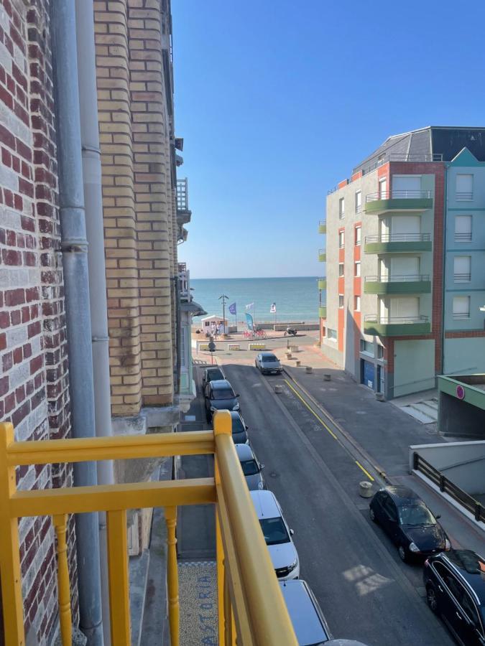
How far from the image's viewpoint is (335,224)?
3478cm

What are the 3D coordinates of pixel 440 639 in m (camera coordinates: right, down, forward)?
(3.95, 6.30, 9.47)

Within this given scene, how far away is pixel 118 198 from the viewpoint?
5.00 m

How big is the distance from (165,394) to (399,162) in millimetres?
24224

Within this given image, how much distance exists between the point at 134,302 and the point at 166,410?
1422mm

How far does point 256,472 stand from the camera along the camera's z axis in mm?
14977

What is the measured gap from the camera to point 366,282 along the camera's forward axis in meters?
28.2

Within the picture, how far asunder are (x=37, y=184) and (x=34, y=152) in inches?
7.8

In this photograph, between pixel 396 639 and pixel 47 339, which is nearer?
pixel 47 339

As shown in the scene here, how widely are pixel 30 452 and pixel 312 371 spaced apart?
109 ft

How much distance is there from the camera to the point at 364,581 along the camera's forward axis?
1127 centimetres

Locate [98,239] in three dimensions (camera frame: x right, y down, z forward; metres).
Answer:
(-1.16, -0.67, 3.80)

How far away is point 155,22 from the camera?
220 inches

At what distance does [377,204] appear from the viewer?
25922mm

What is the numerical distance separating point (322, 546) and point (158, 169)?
1089 centimetres

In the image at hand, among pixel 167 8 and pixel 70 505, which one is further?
pixel 167 8

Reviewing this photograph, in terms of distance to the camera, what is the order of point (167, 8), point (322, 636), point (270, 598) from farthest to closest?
point (167, 8) > point (322, 636) > point (270, 598)

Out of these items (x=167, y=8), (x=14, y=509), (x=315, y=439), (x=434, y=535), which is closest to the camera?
(x=14, y=509)

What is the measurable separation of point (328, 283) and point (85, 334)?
115ft

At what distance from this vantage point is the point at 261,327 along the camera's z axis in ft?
207

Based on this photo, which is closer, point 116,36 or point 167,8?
point 116,36

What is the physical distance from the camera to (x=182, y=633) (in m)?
8.52

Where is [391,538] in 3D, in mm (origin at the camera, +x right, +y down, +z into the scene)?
(4052, 5882, 12953)
